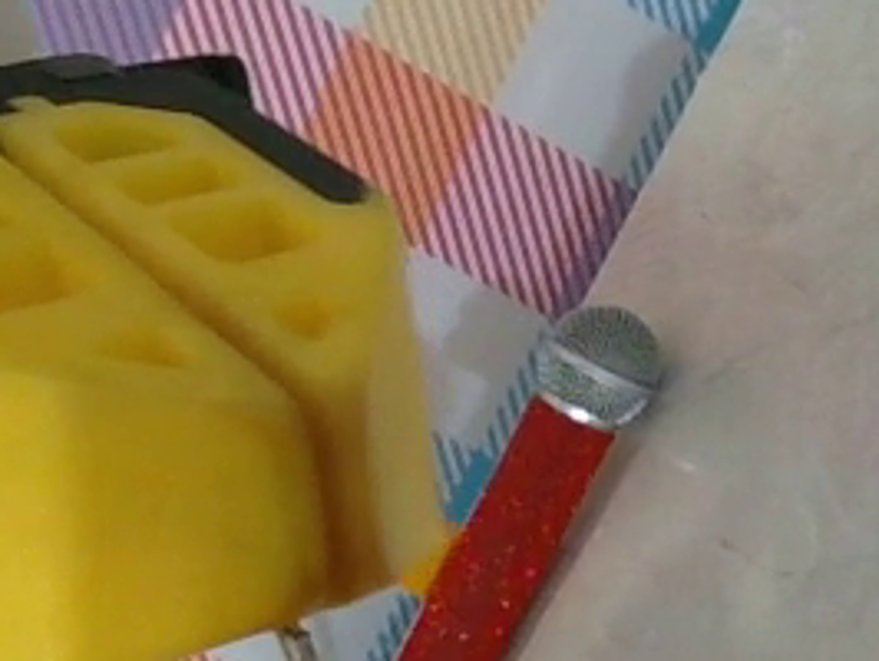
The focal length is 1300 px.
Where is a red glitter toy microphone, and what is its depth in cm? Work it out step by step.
Location: (517, 540)
Edge pixels: (472, 509), (561, 553)
Span in the image = sqrt((561 - 472)**2 + (553 - 509)**2) = 99 px
Real span ~ 4.2 cm
Depth = focal length * real span / span in the image = 1300 * 4.2 / 99 = 55.2 cm
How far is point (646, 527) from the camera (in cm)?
50.5
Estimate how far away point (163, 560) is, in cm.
8.6
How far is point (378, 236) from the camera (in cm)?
10.9
